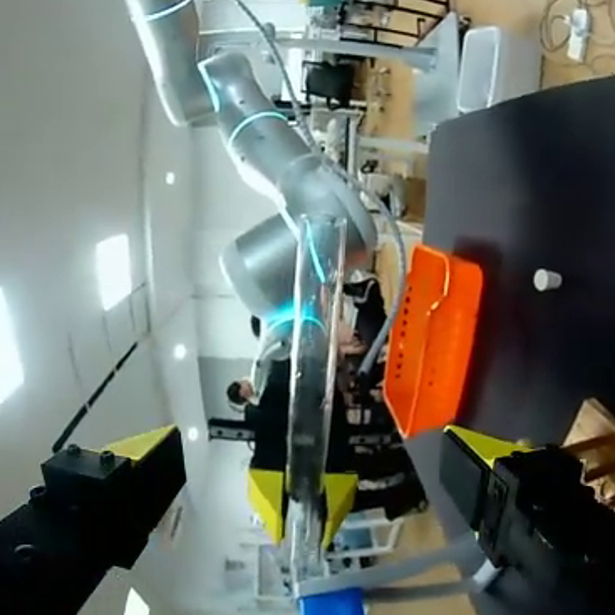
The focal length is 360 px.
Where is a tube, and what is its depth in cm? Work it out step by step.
Position in the image: (304, 501)
Edges: (291, 397), (332, 399)
Size in the image = sqrt((332 - 291)**2 + (399 - 397)**2) = 41 px
Physical size ~ 1.9 cm
Depth = focal length * physical size / size in the image = 360 * 1.9 / 41 = 16.7 cm
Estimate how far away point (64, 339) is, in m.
2.13
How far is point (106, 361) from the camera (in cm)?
278.1
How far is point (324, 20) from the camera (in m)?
3.79
